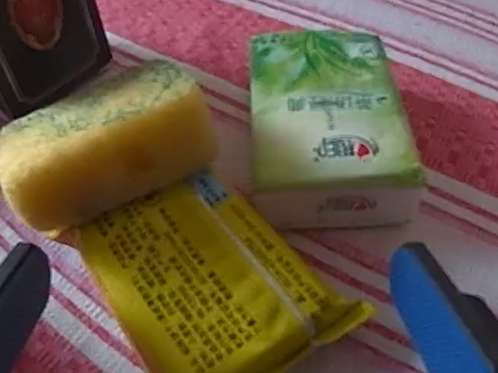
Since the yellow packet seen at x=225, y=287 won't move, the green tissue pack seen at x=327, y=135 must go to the left in the image to meet it.
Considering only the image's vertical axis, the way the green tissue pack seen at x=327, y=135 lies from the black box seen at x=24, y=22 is down.
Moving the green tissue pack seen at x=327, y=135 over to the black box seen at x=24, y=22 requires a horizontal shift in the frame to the left.
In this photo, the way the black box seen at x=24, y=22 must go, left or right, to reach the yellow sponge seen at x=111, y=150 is right.
